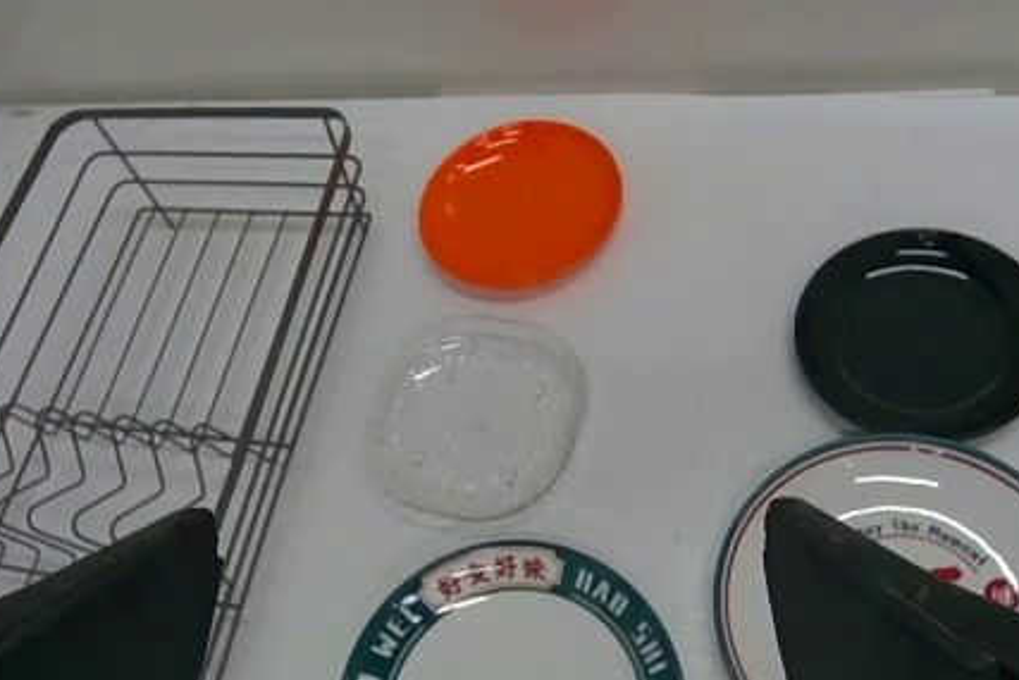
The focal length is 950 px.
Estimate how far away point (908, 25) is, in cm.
62.7
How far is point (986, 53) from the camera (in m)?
0.63
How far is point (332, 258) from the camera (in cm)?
71.8
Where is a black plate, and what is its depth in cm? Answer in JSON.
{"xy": [924, 328], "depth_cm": 58.2}
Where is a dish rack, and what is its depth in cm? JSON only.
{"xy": [101, 392], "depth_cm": 70.7}
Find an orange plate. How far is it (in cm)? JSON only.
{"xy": [521, 204], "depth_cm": 69.6}
